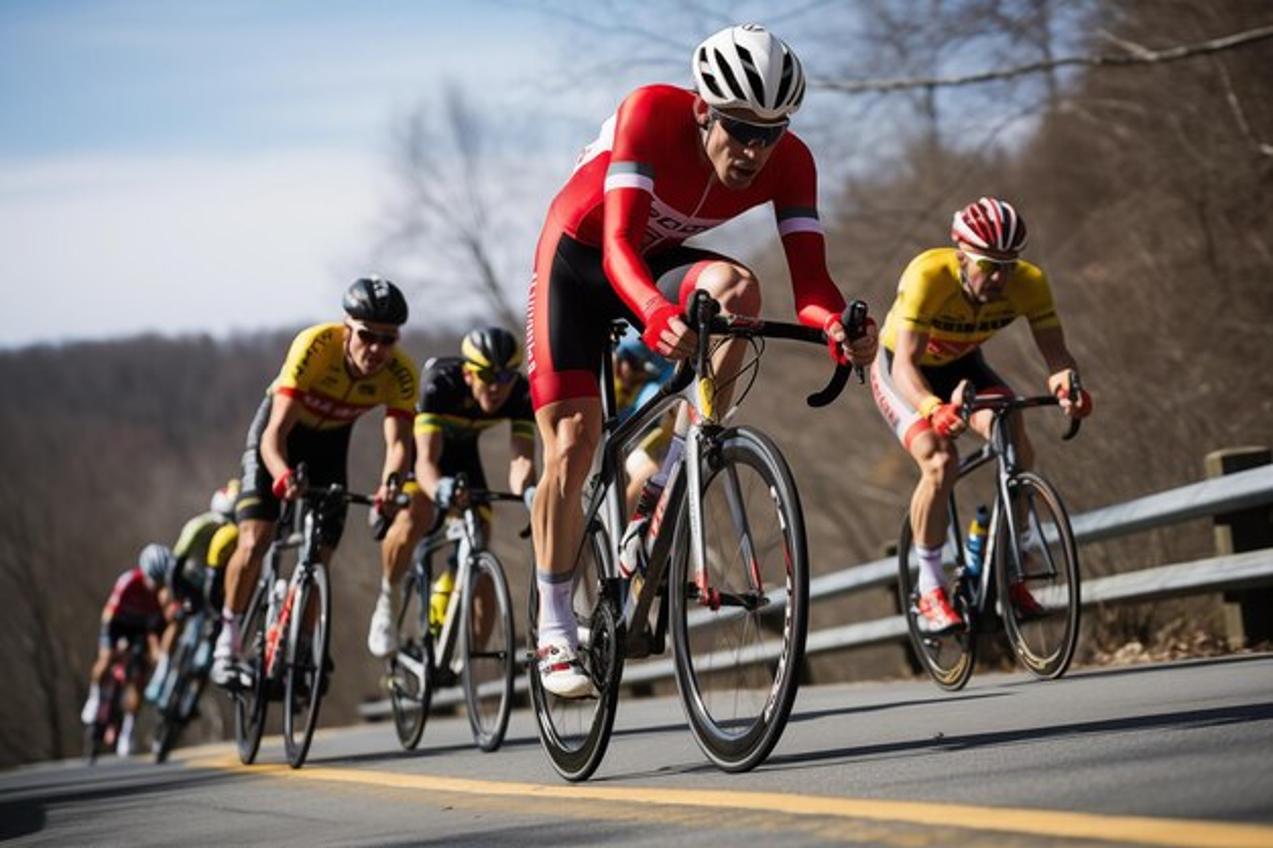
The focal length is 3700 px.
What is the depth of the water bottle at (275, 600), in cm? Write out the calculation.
Endpoints: (282, 578), (268, 628)
True size ≈ 29.6 cm
Size in the image = √((282 - 268)² + (628 - 578)²) = 52 px
Depth = focal length · true size / size in the image = 3700 · 29.6 / 52 = 2106.2 cm
